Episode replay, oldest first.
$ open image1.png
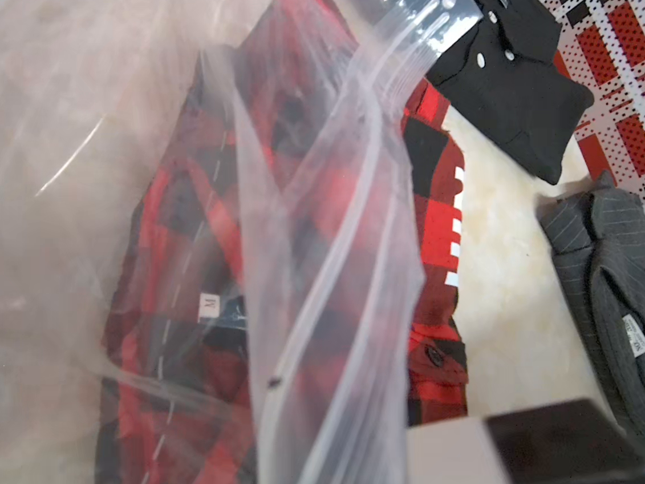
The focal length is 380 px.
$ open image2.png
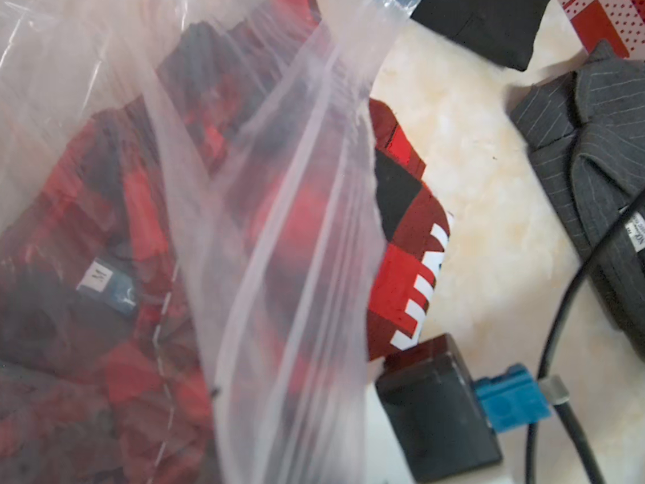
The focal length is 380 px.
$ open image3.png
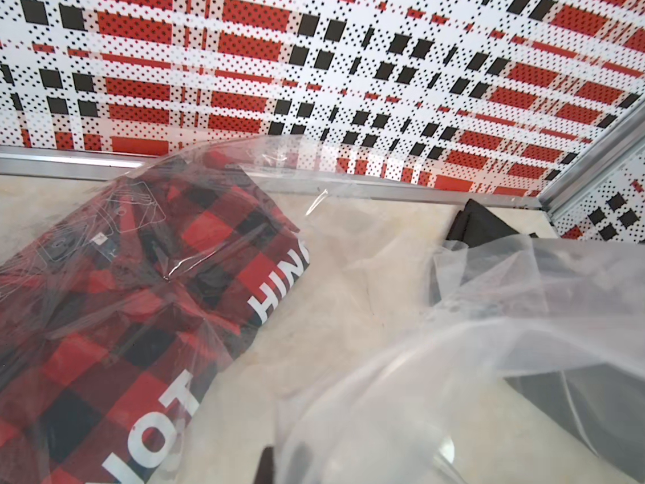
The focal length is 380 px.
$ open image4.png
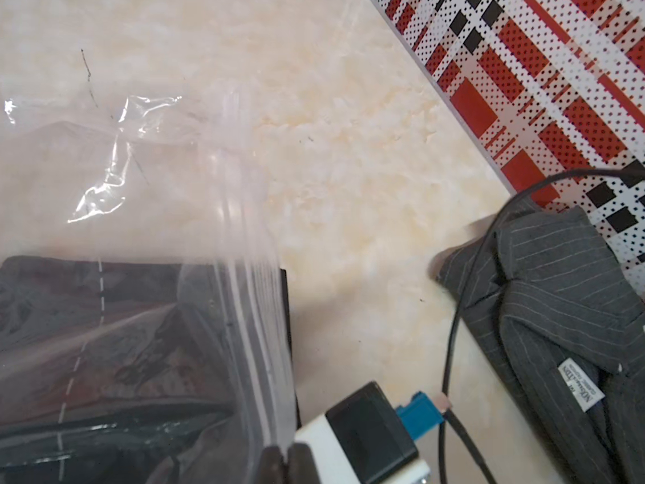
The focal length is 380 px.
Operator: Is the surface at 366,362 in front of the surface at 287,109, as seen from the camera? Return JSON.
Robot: {"result": true}
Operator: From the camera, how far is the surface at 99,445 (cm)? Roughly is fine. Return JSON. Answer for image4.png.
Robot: {"result_cm": 18}
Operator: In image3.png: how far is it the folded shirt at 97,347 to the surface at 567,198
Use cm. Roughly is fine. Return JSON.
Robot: {"result_cm": 73}
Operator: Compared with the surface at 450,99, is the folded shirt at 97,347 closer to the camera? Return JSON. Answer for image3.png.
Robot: {"result": true}
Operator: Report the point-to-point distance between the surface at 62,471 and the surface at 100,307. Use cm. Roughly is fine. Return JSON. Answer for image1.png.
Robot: {"result_cm": 6}
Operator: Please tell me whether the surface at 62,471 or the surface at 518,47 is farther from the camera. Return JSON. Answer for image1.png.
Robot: {"result": "surface at 518,47"}
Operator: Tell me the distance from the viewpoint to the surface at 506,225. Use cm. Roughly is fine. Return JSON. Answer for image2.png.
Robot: {"result_cm": 31}
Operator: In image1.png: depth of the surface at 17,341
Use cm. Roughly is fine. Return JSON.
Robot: {"result_cm": 15}
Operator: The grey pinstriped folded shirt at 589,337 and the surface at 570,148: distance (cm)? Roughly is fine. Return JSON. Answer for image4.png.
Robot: {"result_cm": 21}
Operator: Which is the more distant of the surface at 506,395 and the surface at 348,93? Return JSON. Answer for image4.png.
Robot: {"result": "surface at 348,93"}
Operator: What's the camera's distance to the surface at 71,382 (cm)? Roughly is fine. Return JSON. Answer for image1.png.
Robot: {"result_cm": 15}
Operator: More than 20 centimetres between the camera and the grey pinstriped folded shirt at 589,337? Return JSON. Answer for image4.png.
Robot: {"result": true}
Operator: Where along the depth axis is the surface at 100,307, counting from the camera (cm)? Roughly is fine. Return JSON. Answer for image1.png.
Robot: {"result_cm": 17}
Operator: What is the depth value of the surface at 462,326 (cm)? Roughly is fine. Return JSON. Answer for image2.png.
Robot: {"result_cm": 27}
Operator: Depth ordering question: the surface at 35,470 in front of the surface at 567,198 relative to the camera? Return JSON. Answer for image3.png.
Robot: {"result": true}
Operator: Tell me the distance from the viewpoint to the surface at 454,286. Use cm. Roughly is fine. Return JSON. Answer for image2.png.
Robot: {"result_cm": 27}
